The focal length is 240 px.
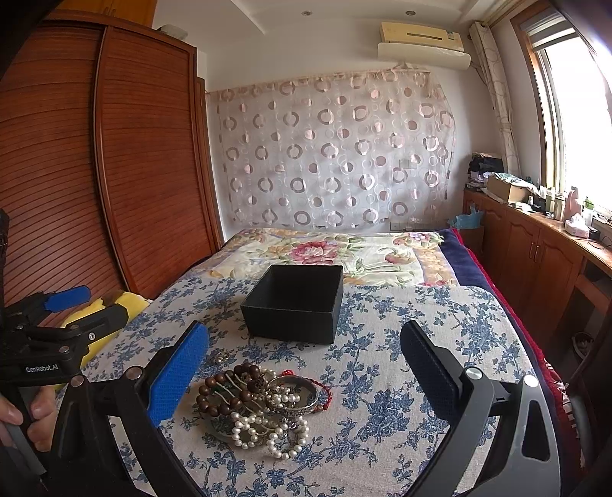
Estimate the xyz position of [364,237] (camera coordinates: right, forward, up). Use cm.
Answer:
(37.1, 143.0, 12.6)

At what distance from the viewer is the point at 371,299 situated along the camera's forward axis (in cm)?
38.6

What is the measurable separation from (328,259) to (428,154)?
1464mm

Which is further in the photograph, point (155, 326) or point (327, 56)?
point (327, 56)

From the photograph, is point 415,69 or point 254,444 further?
point 415,69

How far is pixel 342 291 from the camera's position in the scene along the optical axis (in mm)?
375

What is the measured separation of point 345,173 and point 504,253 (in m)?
1.51

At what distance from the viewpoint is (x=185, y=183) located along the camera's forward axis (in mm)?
1181

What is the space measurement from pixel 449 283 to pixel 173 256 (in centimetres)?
134.9

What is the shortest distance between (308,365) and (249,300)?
0.13 meters

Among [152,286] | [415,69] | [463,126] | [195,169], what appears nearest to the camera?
[152,286]

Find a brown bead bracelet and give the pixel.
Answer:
[224,390]

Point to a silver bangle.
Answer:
[293, 396]

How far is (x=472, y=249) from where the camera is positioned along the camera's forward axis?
1.54 m

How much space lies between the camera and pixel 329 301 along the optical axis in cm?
38.1

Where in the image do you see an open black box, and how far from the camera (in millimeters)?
[295,302], 393 millimeters

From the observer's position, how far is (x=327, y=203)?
217.5 cm

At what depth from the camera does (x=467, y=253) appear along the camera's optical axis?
106.5cm

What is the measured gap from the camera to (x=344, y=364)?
0.27 meters

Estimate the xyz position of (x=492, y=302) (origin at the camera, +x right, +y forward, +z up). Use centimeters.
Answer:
(33.2, 31.3, -7.9)
